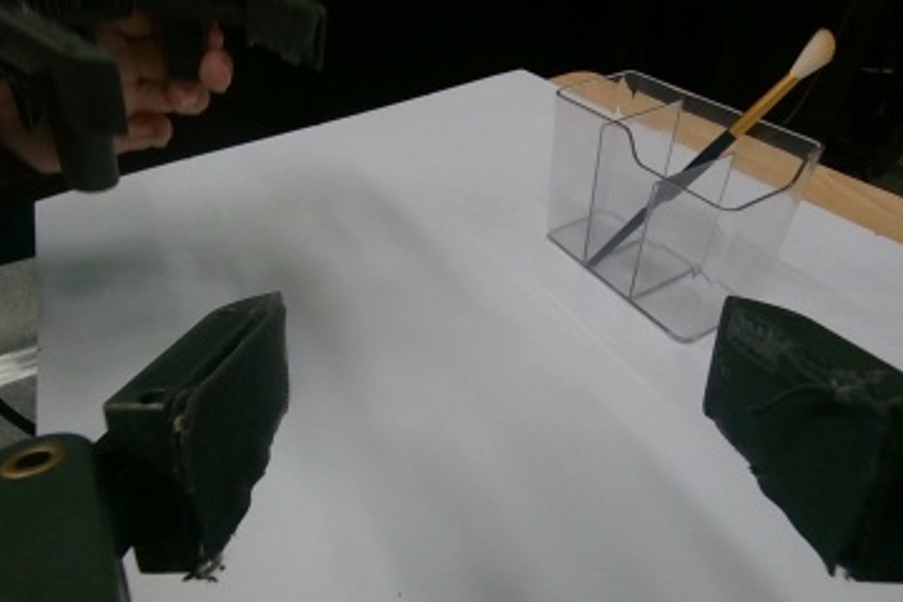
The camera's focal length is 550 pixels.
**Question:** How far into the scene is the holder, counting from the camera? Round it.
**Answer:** 0.25 m

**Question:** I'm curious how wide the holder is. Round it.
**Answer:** 0.13 m

